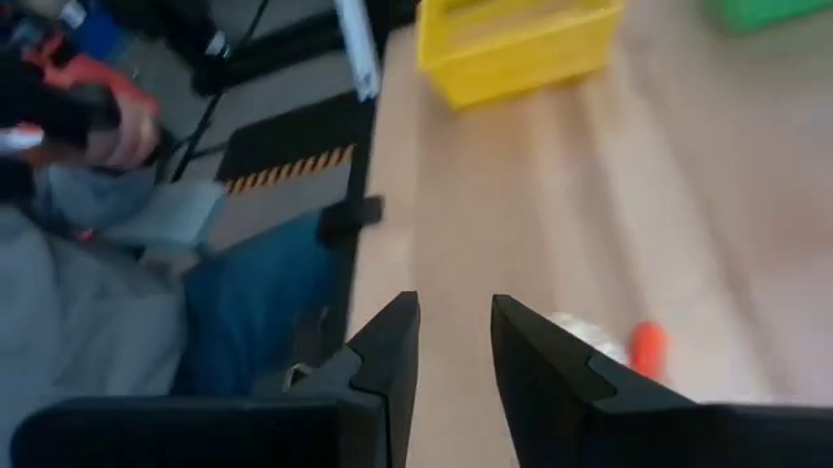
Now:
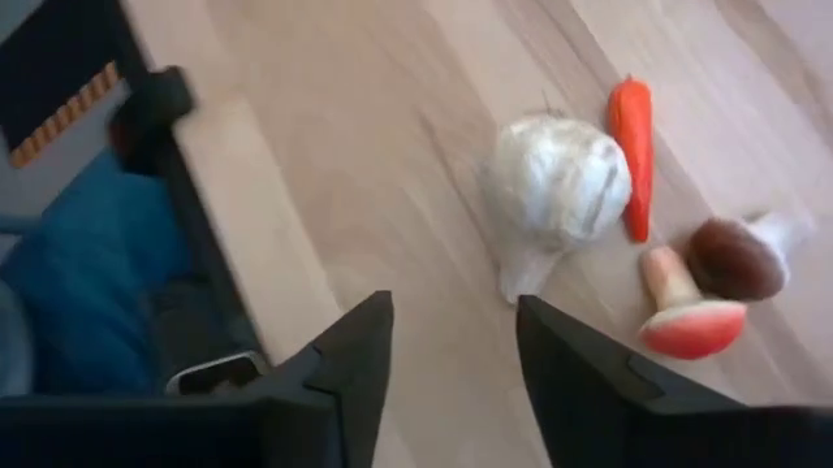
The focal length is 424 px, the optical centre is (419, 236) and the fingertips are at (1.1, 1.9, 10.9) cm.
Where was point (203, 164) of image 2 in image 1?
[365, 257]
